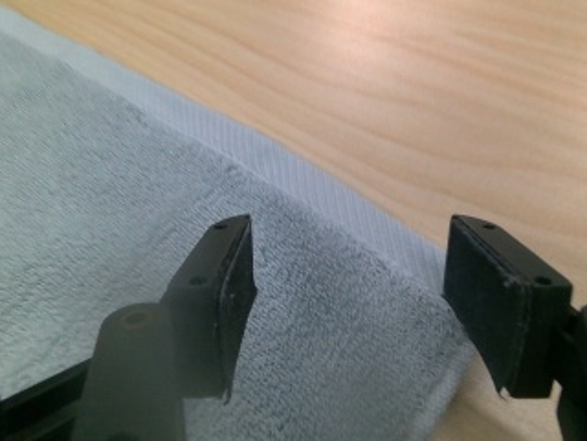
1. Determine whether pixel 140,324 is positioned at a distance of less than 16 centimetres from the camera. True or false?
True
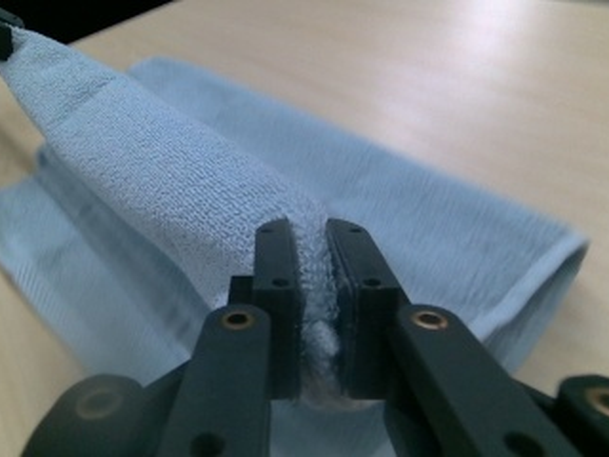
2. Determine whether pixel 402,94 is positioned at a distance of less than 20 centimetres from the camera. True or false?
False
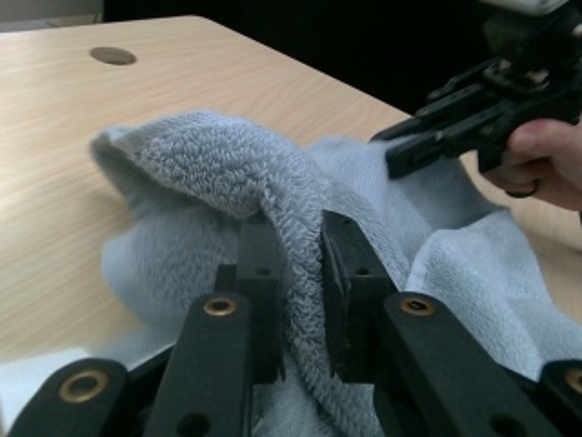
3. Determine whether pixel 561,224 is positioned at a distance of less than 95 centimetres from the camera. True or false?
True
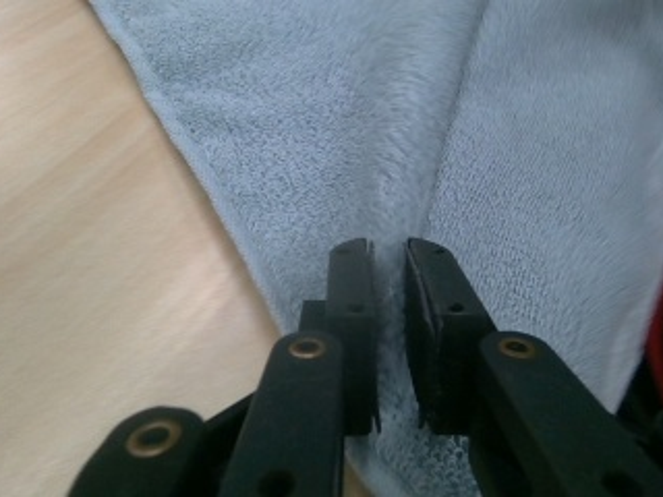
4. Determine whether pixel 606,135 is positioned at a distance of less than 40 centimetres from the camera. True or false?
True
